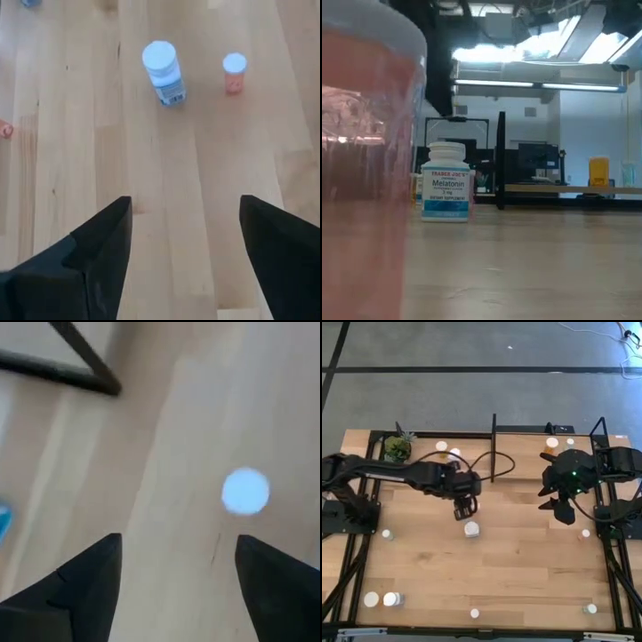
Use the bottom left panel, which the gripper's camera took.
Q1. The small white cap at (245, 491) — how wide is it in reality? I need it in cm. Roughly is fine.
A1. 3 centimeters

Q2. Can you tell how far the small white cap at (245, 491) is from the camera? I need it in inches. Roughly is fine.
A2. 7 inches

